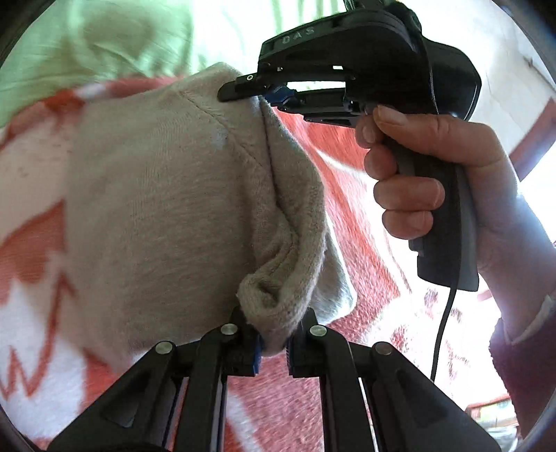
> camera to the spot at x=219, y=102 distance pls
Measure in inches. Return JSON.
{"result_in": 5.7}
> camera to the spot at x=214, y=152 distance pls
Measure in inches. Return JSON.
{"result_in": 5.7}
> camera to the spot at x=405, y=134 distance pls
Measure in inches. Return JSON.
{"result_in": 2.8}
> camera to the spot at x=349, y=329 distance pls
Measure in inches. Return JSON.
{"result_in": 8.9}
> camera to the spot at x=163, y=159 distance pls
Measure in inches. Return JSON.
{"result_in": 5.7}
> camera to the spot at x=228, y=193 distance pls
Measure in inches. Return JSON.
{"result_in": 5.7}
